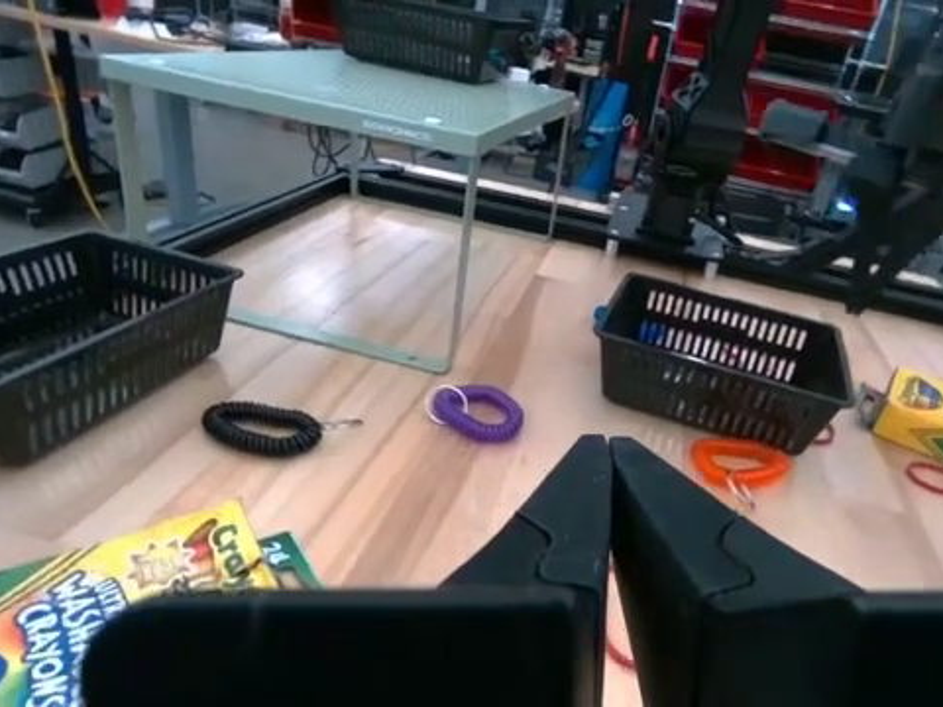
Prompt: Would the purple coil at 448,405 go between two walls 10 cm apart? Format: JSON
Response: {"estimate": true}

Prompt: What size is the black coil at 224,415 along its longest edge? (in cm) Roughly is fine. Format: JSON
Response: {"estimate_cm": 6}

Prompt: For this photo, is the crayon box at 928,415 or the black coil at 224,415 closer to the camera? Format: JSON
Response: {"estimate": "black coil"}

